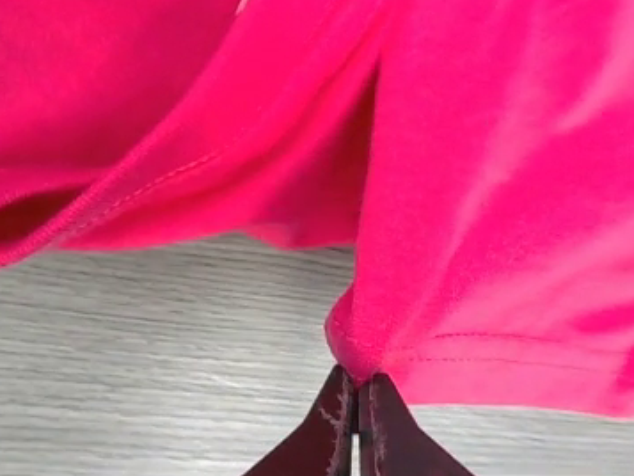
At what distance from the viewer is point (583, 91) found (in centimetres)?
17.5

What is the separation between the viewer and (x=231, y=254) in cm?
19.0

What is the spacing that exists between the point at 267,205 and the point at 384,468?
8.8 cm

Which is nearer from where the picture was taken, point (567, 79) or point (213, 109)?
point (213, 109)

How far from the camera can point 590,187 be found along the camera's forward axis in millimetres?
179

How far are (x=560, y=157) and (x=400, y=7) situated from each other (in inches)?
2.21

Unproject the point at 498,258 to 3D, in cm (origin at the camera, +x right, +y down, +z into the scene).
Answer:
(4.6, 0.5, 17.6)

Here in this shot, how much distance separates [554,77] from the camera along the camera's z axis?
173 millimetres

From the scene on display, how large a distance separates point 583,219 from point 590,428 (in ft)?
0.291

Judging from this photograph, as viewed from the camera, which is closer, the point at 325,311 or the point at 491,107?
the point at 491,107

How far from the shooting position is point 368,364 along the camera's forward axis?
157 mm

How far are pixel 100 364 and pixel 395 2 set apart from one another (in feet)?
0.387

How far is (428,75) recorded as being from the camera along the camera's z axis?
0.533 feet

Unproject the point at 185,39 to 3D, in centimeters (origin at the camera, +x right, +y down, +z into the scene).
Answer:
(-3.0, -4.5, 16.6)

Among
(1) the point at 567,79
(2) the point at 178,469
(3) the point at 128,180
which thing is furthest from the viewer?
(2) the point at 178,469

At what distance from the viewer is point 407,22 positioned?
0.528ft

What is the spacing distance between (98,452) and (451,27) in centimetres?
14.4

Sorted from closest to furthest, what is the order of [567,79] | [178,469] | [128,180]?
1. [128,180]
2. [567,79]
3. [178,469]

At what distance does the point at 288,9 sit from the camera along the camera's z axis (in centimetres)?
15.1

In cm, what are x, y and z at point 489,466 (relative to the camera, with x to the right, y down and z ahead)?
(5.7, 7.5, 22.1)

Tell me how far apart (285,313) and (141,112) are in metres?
0.065

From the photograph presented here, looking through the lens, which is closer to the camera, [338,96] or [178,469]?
[338,96]

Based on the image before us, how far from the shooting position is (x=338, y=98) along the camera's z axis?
6.36 inches
